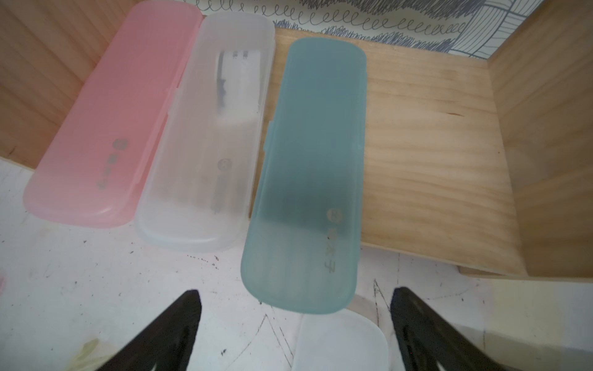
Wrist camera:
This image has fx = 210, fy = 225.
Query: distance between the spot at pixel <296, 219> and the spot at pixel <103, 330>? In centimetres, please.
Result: About 20.4 cm apart.
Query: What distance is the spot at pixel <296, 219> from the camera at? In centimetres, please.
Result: The camera is 13.9 cm from the spot at pixel <296, 219>.
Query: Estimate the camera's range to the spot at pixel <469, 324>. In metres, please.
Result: Estimated at 0.193 m.
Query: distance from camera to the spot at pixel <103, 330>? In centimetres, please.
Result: About 18.6 cm.
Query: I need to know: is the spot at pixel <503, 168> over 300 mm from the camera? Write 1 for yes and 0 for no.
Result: 0
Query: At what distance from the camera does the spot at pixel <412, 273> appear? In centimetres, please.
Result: About 20.8 cm.
